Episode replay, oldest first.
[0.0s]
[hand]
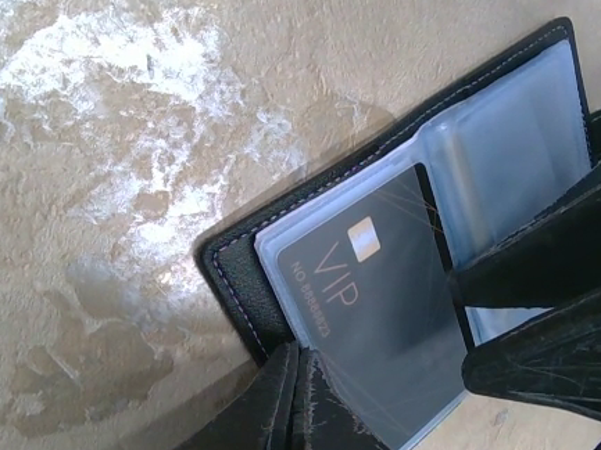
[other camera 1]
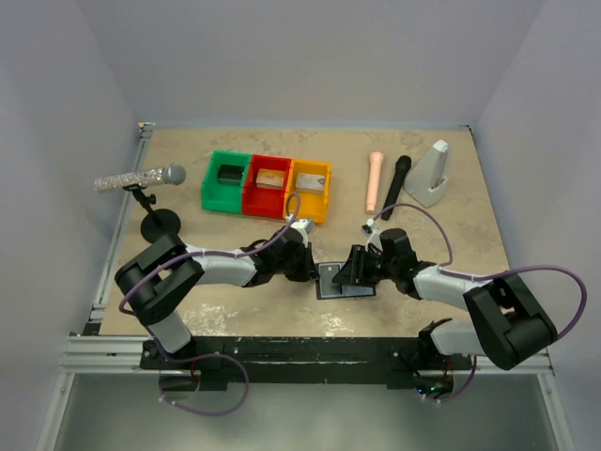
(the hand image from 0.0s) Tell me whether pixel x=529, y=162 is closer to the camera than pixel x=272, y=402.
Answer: Nope.
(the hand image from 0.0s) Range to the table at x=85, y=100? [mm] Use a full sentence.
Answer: Judging by eye, the table at x=85, y=100 is 118 mm from the camera.
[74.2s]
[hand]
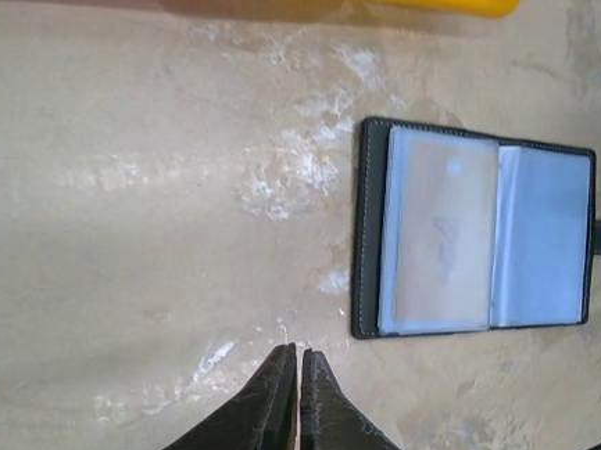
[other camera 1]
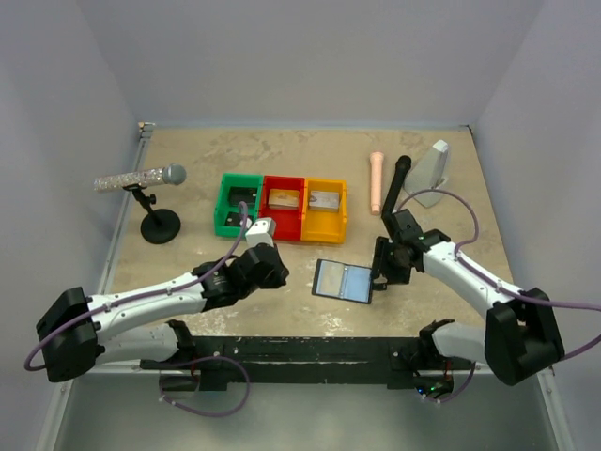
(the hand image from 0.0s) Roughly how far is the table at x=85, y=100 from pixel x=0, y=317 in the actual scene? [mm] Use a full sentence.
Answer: distance from the table at x=85, y=100 to pixel x=0, y=317 is roughly 49 mm
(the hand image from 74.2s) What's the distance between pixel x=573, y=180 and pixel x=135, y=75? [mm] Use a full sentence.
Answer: Measured in 3D, the distance from pixel x=573, y=180 to pixel x=135, y=75 is 236 mm.
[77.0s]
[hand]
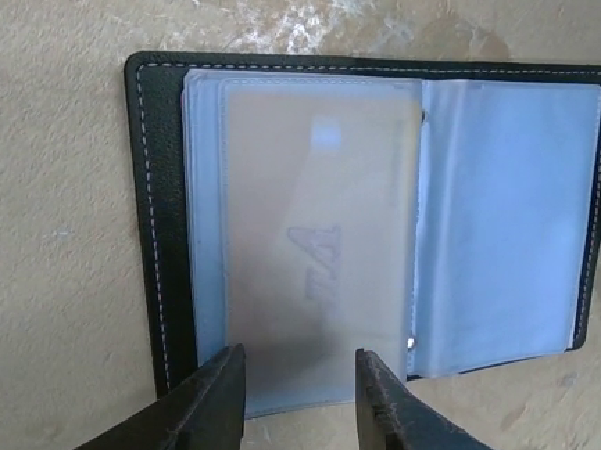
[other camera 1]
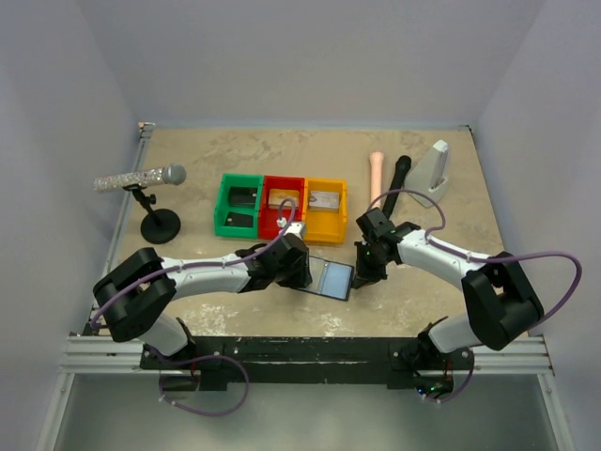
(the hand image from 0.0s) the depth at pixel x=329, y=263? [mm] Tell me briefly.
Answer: The camera is separated from pixel x=329, y=263 by 147 mm.
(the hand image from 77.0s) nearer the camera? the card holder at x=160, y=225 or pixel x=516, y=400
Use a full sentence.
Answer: Looking at the card holder at x=160, y=225 and pixel x=516, y=400, what sits nearer the lens is the card holder at x=160, y=225.
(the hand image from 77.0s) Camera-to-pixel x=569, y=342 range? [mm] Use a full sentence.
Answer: From where the picture was taken, pixel x=569, y=342 is about 197 mm away.
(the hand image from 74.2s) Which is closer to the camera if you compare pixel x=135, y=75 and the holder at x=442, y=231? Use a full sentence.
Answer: Of pixel x=135, y=75 and the holder at x=442, y=231, the lower depth value goes to pixel x=135, y=75.
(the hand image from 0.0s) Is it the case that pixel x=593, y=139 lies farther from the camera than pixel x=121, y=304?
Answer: Yep.
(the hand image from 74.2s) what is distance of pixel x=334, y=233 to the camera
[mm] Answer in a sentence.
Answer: The distance between the camera and pixel x=334, y=233 comes out to 249 mm.
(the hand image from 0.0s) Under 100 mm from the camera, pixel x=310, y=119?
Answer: Nope.
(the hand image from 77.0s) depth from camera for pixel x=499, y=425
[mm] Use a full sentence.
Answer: Seen from the camera, pixel x=499, y=425 lies at a depth of 204 mm.
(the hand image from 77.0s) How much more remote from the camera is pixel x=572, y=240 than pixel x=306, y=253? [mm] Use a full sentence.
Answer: How much farther pixel x=572, y=240 is than pixel x=306, y=253 from the camera: 32 mm.
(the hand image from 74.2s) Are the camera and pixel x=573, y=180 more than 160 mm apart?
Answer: Yep.
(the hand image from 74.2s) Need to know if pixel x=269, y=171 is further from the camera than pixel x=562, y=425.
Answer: Nope.
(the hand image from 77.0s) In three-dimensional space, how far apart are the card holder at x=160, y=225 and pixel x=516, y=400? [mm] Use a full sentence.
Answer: The vector from the card holder at x=160, y=225 to pixel x=516, y=400 has a length of 154 mm.
